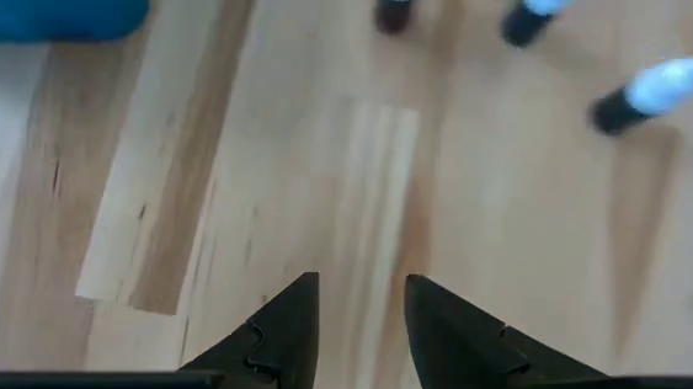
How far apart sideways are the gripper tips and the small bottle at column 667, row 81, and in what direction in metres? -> right: 0.121 m
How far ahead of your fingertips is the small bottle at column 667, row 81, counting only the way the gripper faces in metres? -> 0.069 m
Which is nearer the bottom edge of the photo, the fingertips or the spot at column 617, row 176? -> the fingertips
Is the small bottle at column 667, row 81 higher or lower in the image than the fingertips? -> higher
